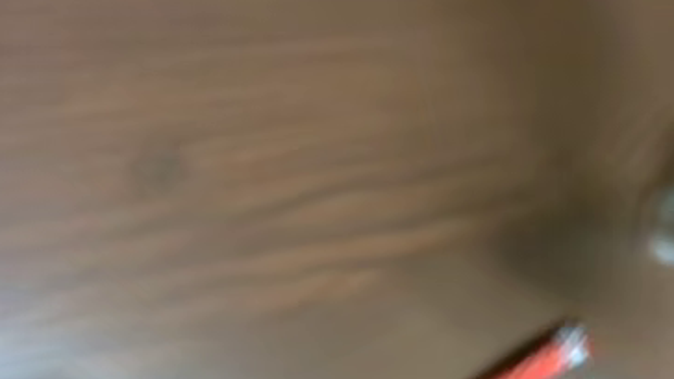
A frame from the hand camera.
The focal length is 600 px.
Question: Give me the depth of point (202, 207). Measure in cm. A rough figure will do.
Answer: I'd say 27 centimetres.

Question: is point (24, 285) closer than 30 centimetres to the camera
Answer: yes

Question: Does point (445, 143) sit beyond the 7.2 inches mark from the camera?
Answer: yes

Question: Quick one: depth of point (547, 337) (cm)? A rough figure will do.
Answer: Roughly 43 centimetres.

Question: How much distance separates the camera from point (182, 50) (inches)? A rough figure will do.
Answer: Approximately 10 inches.

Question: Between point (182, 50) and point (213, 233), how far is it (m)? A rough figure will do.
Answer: Close to 0.08 metres.

